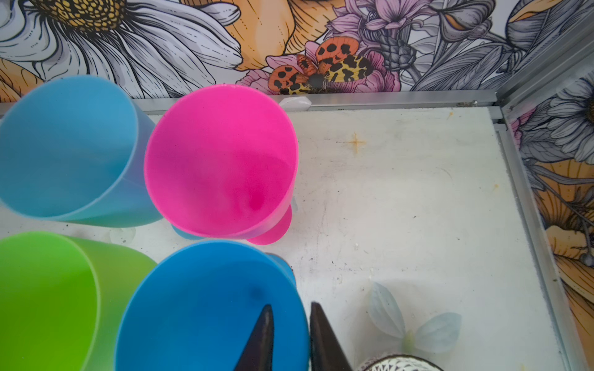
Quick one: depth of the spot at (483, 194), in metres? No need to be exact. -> 0.27 m
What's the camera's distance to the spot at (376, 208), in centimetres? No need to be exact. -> 27 cm
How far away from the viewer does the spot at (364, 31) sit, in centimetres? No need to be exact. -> 25 cm
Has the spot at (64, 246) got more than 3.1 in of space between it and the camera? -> yes
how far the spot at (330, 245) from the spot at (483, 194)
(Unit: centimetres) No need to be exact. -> 21 cm
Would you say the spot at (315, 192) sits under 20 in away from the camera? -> yes
